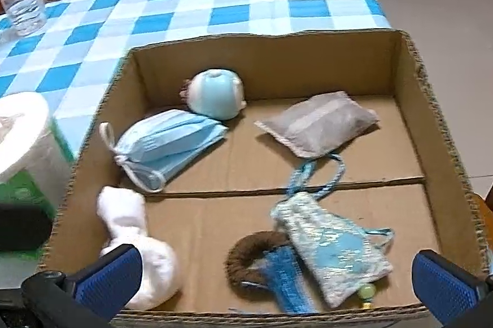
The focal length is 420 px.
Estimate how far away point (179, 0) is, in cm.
59.6
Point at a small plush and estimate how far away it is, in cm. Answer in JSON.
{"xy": [213, 94], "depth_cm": 34.5}
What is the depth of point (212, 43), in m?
0.35
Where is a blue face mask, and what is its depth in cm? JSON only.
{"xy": [159, 145], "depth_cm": 30.9}
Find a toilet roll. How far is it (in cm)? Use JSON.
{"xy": [12, 155], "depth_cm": 24.0}
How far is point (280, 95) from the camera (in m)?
0.39
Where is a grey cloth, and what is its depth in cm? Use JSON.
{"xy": [319, 124], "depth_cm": 32.8}
